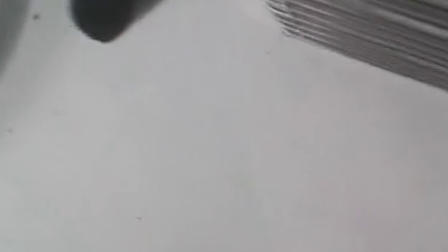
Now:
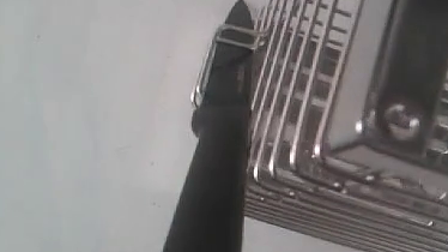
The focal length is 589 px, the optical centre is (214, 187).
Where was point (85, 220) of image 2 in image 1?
[197, 75]
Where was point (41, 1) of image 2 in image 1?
out of view
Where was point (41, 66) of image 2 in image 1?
out of view
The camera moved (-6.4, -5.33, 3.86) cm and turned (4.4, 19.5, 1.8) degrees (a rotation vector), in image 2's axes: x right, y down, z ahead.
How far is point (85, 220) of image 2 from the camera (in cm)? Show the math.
Match in image 1: (197, 75)
Lens distortion: small
Without the rotation = (197, 75) rotated by (-4.4, -19.5, -1.8) degrees = (-16, 119)
Disparity in x = -16 - 85 = -101 px
Pixels from centre = -16 - 214 = -230 px
Depth = (focal length × move right - pixels from centre × move ahead) / disparity = (589 × (-6.4) - (-230) × 3.86) / (-101) = (-3769.6 - (-887.8)) / (-101) = -2881.8 / (-101) = 28.5 cm
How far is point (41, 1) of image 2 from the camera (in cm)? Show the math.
Match in image 1: out of view, so can't triangulate
Depth by eye ≈ 29.6 cm
